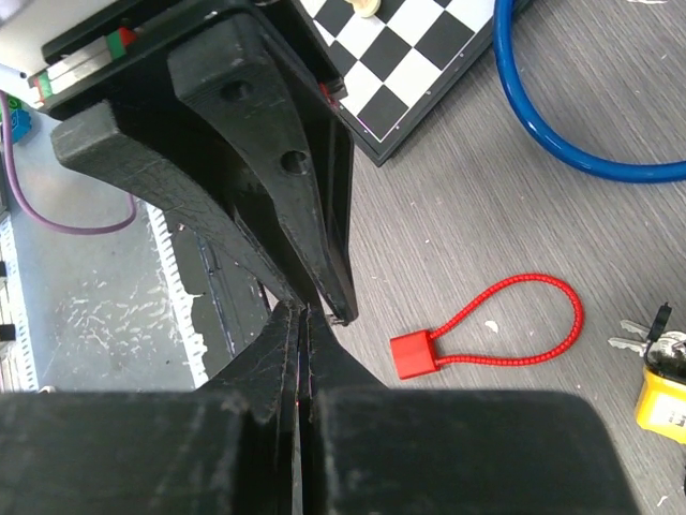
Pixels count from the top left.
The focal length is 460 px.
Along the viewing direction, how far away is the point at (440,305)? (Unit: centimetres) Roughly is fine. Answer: Approximately 38cm.
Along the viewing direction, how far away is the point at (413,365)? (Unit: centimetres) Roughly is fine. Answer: Approximately 37cm.
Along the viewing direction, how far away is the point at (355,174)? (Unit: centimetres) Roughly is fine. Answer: Approximately 42cm.
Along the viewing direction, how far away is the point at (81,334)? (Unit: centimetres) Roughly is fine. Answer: Approximately 62cm.
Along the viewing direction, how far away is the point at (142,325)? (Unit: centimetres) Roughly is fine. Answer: Approximately 56cm.
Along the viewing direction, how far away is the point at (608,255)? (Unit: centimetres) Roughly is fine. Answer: Approximately 32cm.
